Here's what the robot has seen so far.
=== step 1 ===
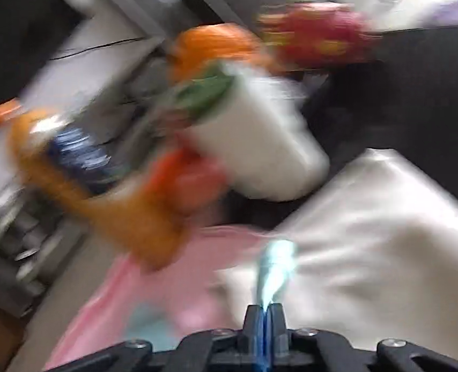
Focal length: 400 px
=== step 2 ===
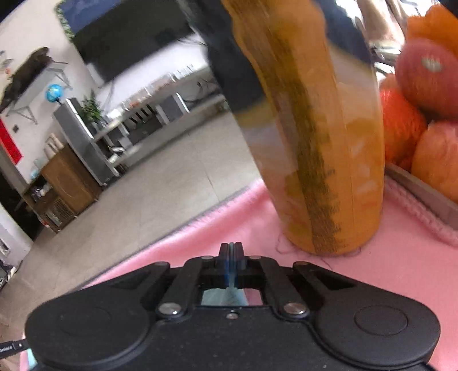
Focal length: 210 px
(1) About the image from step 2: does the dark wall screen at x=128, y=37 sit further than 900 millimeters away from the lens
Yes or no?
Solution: yes
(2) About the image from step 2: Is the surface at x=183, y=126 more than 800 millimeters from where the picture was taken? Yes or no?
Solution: yes
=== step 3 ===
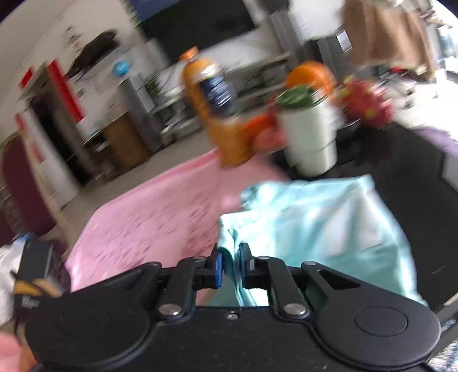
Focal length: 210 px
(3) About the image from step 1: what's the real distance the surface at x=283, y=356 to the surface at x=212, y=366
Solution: roughly 18 millimeters
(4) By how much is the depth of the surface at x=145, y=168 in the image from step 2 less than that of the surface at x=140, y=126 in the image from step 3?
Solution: 482 millimeters
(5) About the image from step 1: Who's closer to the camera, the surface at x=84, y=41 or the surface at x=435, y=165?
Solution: the surface at x=435, y=165
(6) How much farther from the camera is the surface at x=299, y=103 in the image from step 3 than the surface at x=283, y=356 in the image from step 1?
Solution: 202 millimeters
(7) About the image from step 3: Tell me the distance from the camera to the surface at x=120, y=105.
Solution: roughly 2102 millimeters
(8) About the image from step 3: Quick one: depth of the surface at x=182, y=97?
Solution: roughly 2166 millimeters
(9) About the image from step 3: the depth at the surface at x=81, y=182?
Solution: roughly 3186 millimeters
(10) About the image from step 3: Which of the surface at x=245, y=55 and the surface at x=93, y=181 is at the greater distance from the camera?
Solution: the surface at x=93, y=181
